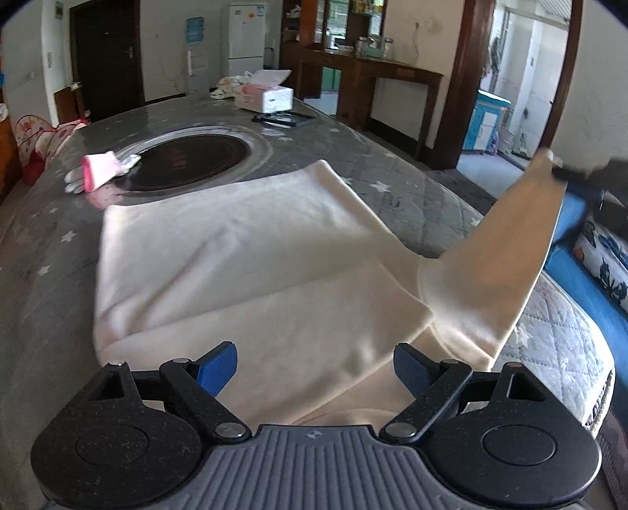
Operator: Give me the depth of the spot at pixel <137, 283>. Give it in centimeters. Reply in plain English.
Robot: The spot at pixel <137, 283> is at a depth of 21.3 centimeters.
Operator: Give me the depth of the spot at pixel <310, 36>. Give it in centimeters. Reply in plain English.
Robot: The spot at pixel <310, 36> is at a depth of 297.4 centimeters.
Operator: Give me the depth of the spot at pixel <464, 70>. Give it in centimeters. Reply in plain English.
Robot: The spot at pixel <464, 70> is at a depth of 147.4 centimeters.
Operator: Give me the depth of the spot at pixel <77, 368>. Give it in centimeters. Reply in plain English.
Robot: The spot at pixel <77, 368> is at a depth of 15.7 centimeters.
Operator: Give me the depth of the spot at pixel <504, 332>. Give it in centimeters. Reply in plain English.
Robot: The spot at pixel <504, 332> is at a depth of 18.8 centimeters.
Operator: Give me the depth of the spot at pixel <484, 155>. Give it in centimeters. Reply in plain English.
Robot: The spot at pixel <484, 155> is at a depth of 262.0 centimeters.
